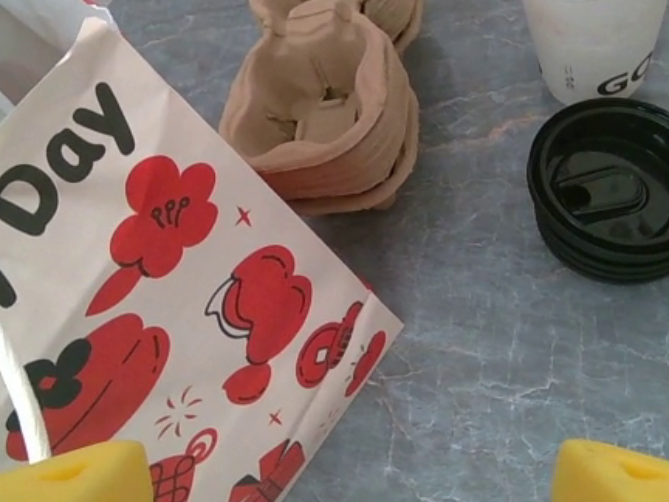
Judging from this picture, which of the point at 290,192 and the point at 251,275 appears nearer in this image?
the point at 251,275

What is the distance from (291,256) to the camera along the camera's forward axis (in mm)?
255

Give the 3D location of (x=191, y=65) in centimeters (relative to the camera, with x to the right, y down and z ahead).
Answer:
(-12.7, -16.4, 53.7)

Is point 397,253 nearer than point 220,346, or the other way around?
point 220,346

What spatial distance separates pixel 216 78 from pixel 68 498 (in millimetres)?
484

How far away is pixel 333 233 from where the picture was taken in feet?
1.34

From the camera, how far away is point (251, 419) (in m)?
0.28

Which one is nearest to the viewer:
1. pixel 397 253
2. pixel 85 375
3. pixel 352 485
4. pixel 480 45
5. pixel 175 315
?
pixel 85 375

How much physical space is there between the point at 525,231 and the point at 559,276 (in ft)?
0.11

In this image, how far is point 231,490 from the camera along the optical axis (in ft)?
0.95

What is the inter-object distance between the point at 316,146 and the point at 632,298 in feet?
0.62

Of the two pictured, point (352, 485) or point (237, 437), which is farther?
point (352, 485)

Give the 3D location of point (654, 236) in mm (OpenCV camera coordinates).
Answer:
(155, -7, 288)

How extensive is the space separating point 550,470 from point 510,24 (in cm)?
30.0

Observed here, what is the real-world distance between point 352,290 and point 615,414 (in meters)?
0.15

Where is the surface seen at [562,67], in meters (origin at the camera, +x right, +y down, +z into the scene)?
(0.132, -0.106, 0.344)

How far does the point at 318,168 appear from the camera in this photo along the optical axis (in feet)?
1.04

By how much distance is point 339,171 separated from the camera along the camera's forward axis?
0.32 m

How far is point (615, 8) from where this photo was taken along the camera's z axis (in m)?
0.29

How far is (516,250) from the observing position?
0.36 meters

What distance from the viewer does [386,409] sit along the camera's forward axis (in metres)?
0.35

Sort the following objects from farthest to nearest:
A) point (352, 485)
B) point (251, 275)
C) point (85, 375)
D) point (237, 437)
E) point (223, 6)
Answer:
1. point (223, 6)
2. point (352, 485)
3. point (237, 437)
4. point (251, 275)
5. point (85, 375)

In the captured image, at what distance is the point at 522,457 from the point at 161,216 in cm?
22.3
